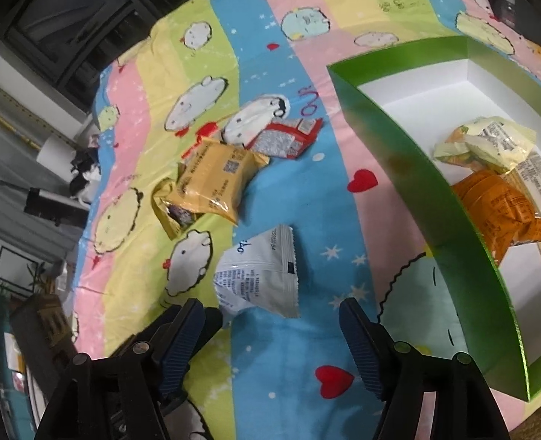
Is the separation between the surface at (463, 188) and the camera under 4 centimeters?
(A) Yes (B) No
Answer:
(B) No
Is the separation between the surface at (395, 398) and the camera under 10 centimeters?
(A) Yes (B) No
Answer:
(A) Yes
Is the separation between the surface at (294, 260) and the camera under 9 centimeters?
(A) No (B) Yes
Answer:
(A) No
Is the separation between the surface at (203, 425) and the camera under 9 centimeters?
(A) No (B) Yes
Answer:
(A) No
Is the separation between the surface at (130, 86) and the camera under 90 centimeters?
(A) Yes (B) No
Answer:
(A) Yes
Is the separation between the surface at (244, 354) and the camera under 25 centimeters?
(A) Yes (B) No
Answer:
(A) Yes
